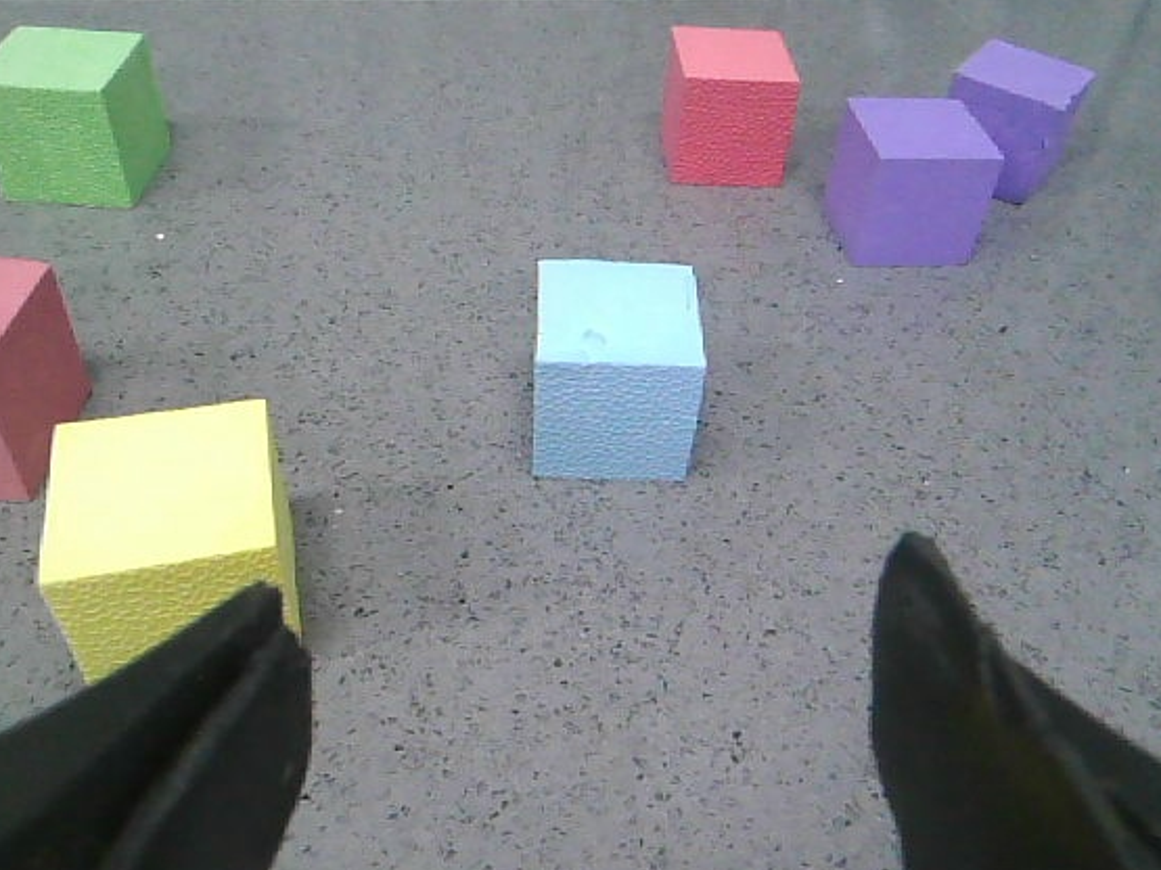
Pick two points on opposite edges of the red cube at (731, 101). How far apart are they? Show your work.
Physical size ≈ 8.1 cm
Endpoints: (727, 185), (735, 31)
Apparent size = sqrt((735 - 727)^2 + (185 - 31)^2) = 154 px
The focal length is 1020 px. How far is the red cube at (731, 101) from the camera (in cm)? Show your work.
Depth = focal length * physical size / apparent size = 1020 * 8.1 / 154 = 53.6 cm
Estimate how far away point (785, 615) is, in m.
0.353
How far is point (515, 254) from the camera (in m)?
0.498
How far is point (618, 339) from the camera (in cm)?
36.1
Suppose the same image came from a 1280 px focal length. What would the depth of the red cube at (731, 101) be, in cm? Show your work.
Depth = focal length * physical size / apparent size = 1280 * 8.1 / 154 = 67.3 cm
